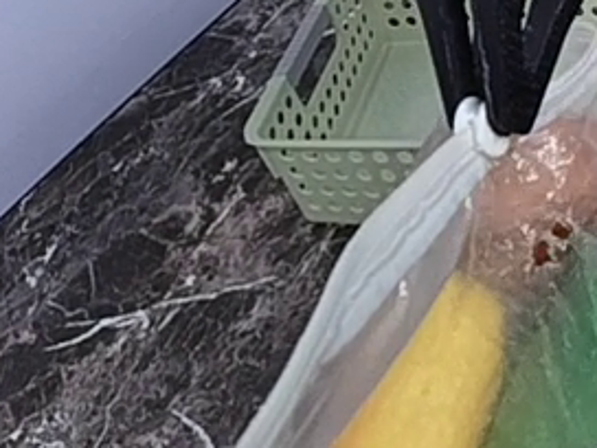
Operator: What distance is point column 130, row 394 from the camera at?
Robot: approximately 45.2 cm
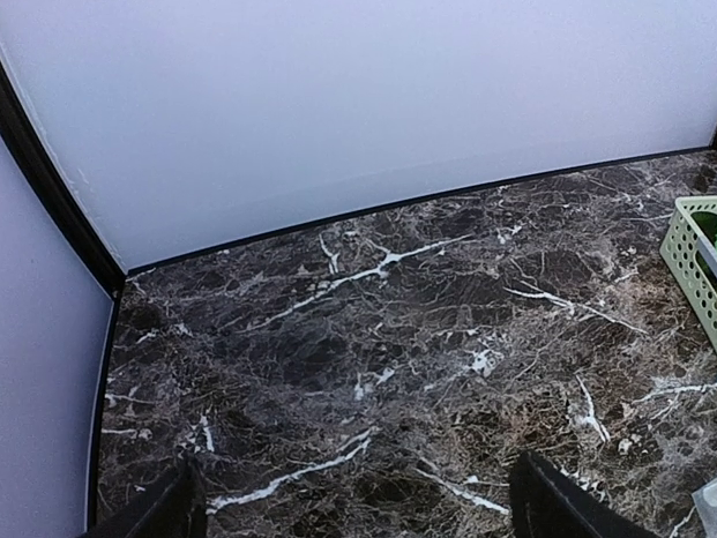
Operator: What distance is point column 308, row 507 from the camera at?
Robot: approximately 27.9 cm
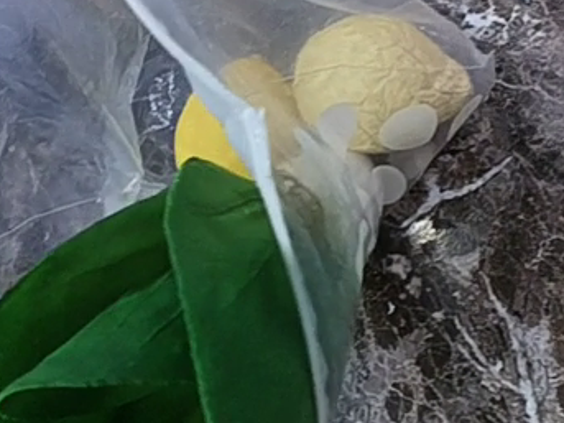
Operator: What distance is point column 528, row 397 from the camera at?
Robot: approximately 23.3 cm
